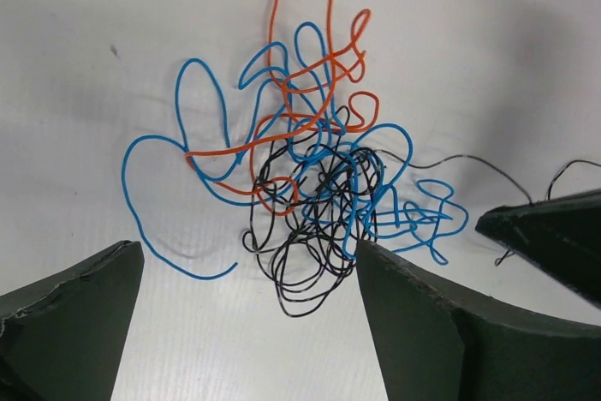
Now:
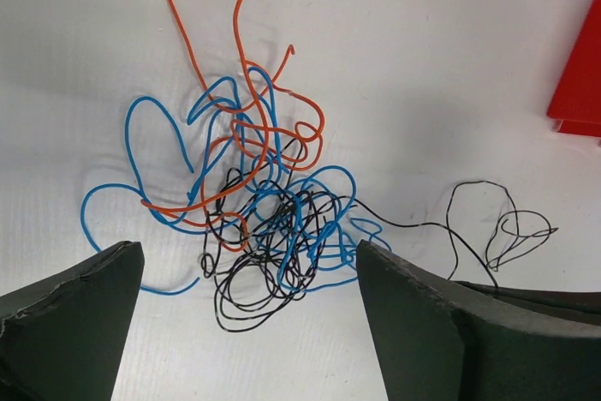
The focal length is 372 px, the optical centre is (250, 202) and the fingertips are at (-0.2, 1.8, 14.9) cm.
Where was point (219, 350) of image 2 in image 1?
[280, 340]
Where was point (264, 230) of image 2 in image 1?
[316, 199]
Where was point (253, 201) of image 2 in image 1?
[301, 169]
